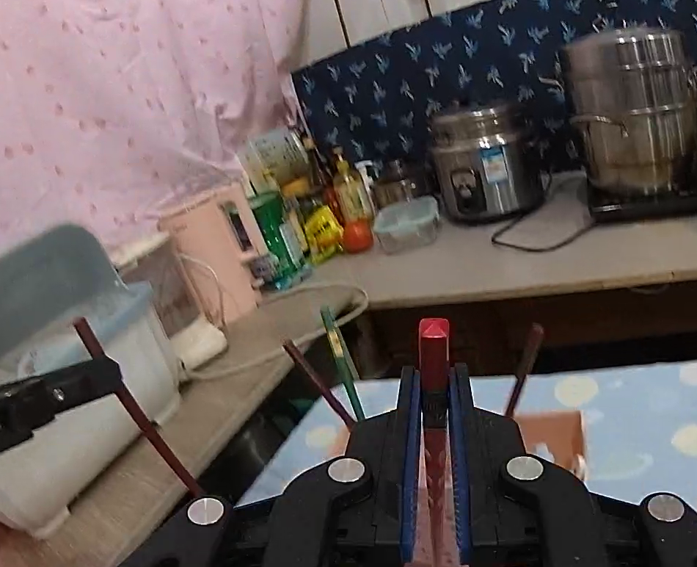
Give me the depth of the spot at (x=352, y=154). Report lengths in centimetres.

Approximately 143.0 cm.

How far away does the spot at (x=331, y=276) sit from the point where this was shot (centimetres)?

Approximately 103.0 cm.

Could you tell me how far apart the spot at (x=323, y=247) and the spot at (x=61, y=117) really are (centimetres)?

Approximately 70.7 cm.

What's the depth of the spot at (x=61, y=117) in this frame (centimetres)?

Approximately 72.2 cm.

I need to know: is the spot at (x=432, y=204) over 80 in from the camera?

No.

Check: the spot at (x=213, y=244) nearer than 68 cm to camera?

No.

